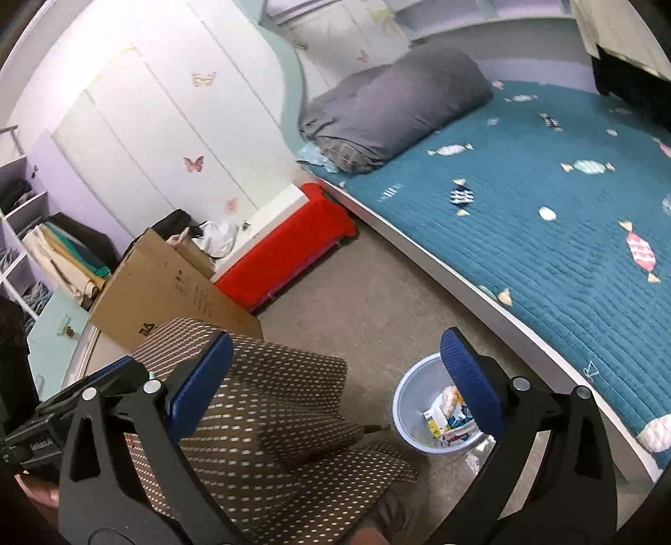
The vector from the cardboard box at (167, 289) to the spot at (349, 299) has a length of 80.9 centimetres.
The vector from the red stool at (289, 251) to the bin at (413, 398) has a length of 96.6 centimetres.
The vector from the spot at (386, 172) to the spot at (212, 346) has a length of 91.8 centimetres.
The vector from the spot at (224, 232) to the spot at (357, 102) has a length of 96.8 centimetres.
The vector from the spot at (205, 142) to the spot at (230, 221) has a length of 51.5 centimetres.
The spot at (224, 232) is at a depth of 134.9 centimetres.
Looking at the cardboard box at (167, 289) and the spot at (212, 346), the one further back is the cardboard box at (167, 289).
